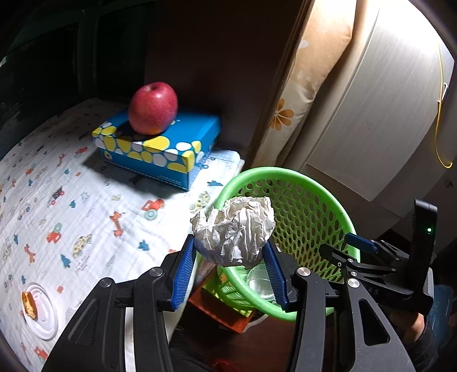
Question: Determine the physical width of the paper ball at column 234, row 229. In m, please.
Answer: 0.05 m

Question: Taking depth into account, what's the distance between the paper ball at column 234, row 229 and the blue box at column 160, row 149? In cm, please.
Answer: 20 cm

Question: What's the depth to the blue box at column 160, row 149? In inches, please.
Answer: 10 in

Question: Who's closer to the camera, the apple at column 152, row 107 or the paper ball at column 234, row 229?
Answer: The paper ball

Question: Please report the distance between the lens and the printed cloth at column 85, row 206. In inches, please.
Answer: 10 in

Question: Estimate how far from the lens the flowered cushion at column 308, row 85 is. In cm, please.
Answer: 47 cm

